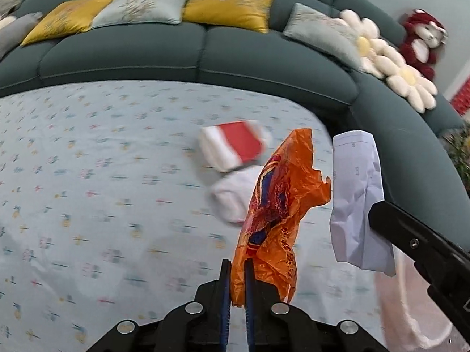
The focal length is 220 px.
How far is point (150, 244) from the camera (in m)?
0.229
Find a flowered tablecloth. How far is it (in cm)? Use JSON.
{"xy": [73, 189], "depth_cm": 23.3}
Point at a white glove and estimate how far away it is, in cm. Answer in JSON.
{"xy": [229, 197], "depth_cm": 26.3}
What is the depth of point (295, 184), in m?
0.144
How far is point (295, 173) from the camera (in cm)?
14.7
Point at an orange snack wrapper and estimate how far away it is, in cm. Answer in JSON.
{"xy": [280, 204], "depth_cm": 13.3}
